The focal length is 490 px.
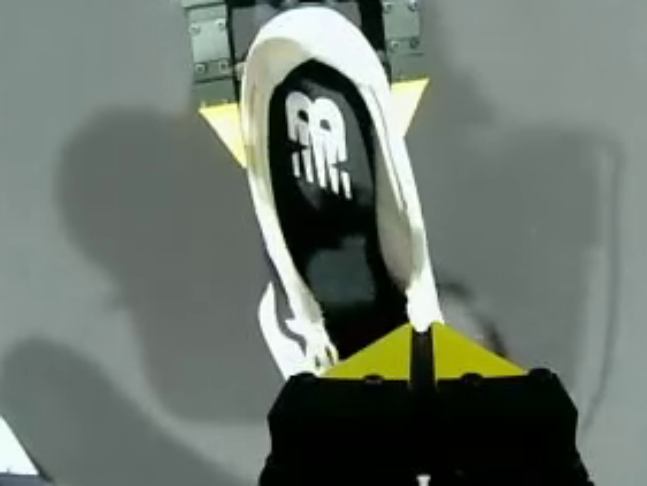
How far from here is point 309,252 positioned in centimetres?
28.2

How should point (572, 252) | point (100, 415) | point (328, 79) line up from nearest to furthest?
point (328, 79) < point (572, 252) < point (100, 415)

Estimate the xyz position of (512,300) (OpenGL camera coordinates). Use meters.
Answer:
(0.132, -0.045, -0.331)

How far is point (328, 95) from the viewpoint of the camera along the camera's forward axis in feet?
0.809

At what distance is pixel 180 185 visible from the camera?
0.992 ft

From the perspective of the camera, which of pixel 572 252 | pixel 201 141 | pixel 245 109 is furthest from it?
pixel 572 252

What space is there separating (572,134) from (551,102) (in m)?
0.028

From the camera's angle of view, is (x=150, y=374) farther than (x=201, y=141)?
Yes

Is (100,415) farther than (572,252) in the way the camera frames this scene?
Yes

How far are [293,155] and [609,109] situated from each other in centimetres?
22.4

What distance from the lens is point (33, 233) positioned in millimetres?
309

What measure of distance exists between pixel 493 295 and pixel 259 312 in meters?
0.161

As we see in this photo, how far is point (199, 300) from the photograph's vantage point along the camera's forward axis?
12.76 inches

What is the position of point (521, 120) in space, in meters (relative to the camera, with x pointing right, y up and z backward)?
(0.129, 0.079, -0.295)

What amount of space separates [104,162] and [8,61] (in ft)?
0.353

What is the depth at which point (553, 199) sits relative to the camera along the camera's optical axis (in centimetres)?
31.1

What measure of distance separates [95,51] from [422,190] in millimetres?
233

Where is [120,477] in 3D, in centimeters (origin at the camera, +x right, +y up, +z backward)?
(-18.5, -21.1, -37.1)

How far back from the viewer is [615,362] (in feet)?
1.160

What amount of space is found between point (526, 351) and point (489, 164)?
14.9cm

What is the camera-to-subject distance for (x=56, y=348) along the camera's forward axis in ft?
1.098

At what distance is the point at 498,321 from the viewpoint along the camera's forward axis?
0.335m
